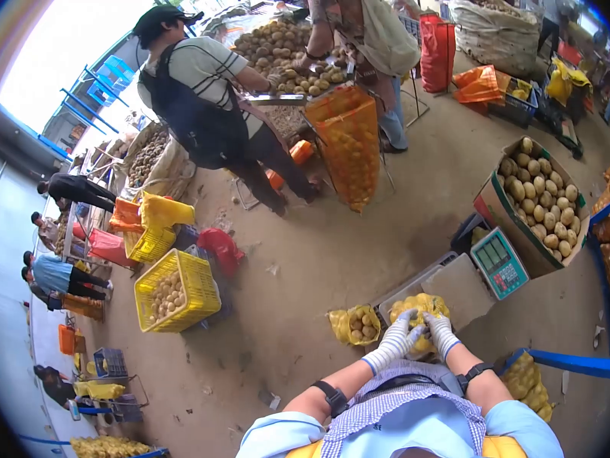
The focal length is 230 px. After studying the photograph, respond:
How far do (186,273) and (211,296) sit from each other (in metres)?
0.200

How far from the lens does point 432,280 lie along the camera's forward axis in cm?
69.3

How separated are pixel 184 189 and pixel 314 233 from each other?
56.69 inches

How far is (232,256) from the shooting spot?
155.3cm

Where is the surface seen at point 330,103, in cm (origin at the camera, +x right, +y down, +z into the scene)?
(12.1, -62.7, 104.6)

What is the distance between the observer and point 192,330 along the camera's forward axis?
1.511m

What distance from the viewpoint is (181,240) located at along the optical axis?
154.3cm

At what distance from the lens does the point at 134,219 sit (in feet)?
5.196

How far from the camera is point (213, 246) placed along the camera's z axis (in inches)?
61.65

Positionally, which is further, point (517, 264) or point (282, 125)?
point (282, 125)

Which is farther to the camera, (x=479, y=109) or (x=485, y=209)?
(x=479, y=109)

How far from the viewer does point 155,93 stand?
0.652m

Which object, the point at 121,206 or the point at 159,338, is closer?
the point at 121,206

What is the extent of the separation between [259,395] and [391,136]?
6.057ft

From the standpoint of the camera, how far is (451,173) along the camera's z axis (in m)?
1.285

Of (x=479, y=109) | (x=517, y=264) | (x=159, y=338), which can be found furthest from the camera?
(x=159, y=338)

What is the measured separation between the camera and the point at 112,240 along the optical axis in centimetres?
179.9

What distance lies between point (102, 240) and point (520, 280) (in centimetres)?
297.0

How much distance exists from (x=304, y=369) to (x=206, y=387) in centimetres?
81.3

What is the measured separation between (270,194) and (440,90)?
1.558m

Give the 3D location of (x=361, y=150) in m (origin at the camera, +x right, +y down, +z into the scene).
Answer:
(0.267, -0.376, 1.050)

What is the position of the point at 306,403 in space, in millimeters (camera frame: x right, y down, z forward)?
(-1, 300, 323)

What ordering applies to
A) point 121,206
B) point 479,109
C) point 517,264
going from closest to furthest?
point 517,264 < point 479,109 < point 121,206
